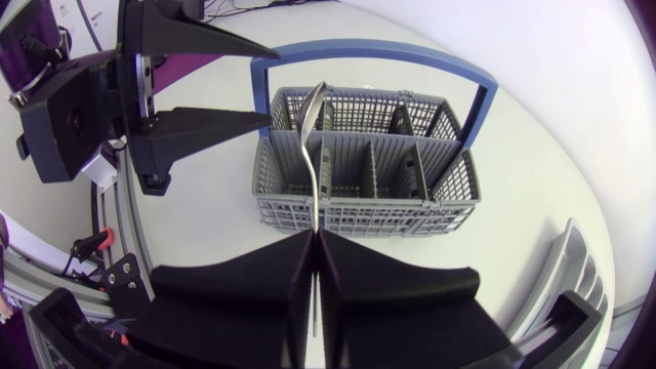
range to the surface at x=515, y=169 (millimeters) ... 338
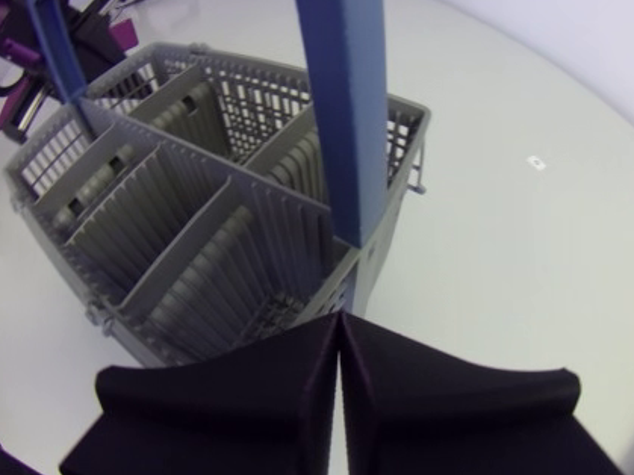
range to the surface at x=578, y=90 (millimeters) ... 367
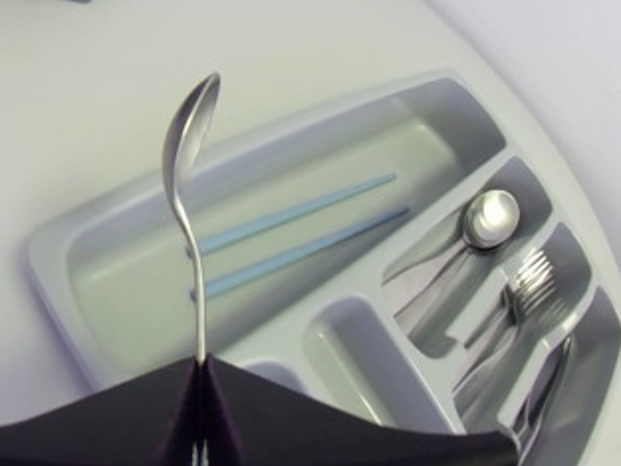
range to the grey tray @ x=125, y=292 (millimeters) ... 196
